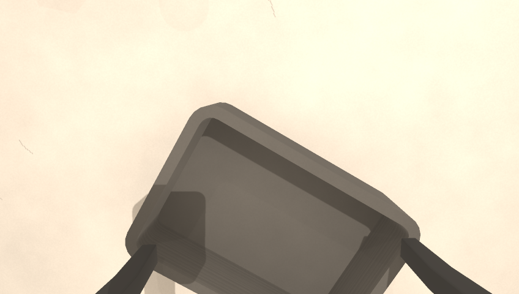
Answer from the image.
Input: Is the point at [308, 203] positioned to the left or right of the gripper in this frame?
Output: Right.
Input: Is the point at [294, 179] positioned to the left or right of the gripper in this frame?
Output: Right.
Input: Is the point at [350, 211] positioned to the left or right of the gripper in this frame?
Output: Right.
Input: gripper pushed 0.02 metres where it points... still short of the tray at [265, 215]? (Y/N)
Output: Y.
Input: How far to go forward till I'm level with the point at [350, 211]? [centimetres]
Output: About 3.4 centimetres.
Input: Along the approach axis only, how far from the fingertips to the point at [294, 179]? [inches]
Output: About 1.4 inches.
